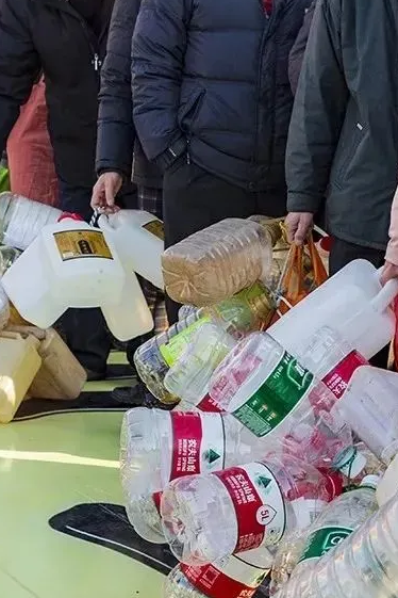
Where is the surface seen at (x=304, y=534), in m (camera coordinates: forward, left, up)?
(3.08, -0.23, -0.51)

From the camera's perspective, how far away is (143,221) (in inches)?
204

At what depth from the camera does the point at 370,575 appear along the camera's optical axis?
2.40 m

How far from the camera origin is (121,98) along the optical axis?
17.0 feet

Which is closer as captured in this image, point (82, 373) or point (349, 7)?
point (349, 7)

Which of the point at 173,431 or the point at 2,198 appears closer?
the point at 173,431

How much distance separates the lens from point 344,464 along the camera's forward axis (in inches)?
131

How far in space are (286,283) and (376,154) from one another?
1.51 ft

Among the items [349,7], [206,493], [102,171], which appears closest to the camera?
[206,493]

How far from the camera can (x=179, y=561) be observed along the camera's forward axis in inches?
136

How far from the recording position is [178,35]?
15.0 feet

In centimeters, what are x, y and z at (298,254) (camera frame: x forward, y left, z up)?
(408, -29, 13)

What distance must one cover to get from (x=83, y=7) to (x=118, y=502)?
2.12 metres

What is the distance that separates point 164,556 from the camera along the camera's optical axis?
152 inches

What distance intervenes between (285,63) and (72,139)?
140 centimetres

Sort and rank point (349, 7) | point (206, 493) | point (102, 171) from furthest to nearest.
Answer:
point (102, 171) → point (349, 7) → point (206, 493)

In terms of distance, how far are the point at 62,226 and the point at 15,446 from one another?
0.77 metres

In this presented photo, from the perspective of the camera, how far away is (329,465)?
337 centimetres

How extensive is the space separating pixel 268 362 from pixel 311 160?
31.2 inches

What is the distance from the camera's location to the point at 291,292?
404 centimetres

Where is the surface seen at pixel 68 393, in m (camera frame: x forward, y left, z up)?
(5.47, 0.50, -0.36)

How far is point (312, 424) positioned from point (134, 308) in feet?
5.59

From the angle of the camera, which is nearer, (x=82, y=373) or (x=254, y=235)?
(x=254, y=235)
